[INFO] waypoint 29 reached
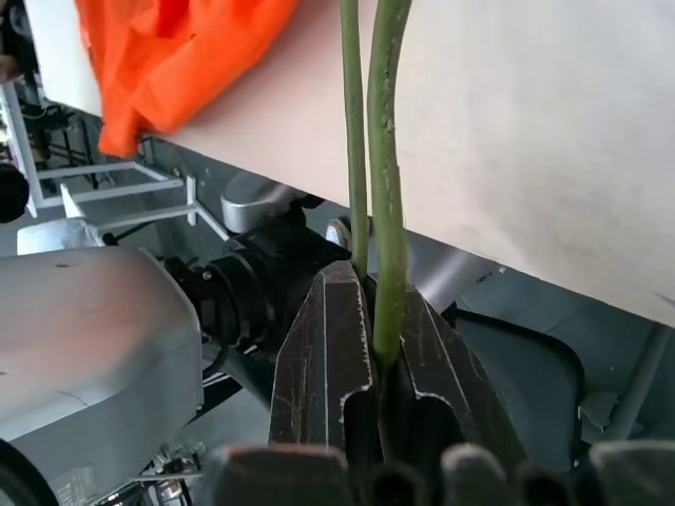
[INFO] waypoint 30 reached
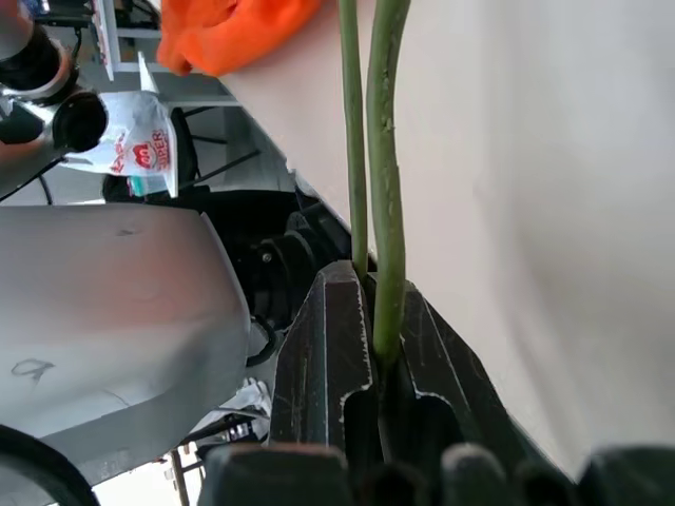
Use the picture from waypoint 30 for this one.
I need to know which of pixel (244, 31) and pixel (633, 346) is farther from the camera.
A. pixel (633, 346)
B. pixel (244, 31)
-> B.
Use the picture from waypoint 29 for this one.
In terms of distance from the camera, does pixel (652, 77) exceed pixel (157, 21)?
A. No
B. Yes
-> A.
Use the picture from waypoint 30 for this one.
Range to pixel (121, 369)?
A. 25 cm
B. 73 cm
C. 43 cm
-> A.
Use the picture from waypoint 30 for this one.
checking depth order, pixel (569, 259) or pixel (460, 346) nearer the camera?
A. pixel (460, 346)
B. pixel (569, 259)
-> A.
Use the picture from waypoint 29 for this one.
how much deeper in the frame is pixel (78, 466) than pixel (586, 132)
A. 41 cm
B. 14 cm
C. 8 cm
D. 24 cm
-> B.
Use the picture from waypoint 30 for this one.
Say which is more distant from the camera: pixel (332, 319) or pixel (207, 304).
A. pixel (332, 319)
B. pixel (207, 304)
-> B.
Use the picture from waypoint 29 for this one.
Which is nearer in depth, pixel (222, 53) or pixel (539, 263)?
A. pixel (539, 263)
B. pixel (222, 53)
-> A.
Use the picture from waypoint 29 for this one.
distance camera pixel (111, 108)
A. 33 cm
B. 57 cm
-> A.
